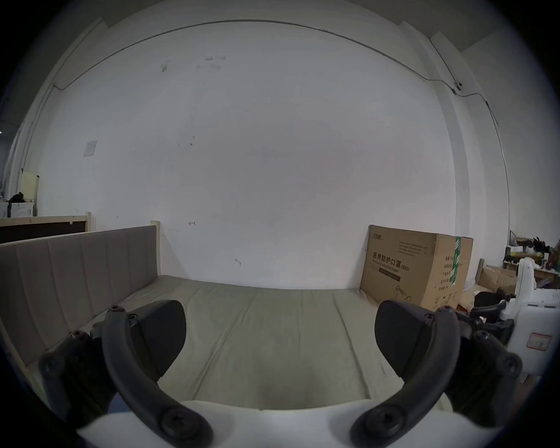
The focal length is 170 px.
depth to pixel (324, 219) - 114 cm
pixel (237, 198) z distance from camera - 108 cm
pixel (361, 85) distance from lens - 108 cm
viewer distance to pixel (275, 110) - 105 cm
depth of pixel (283, 139) - 108 cm
distance from camera to pixel (179, 149) - 101 cm
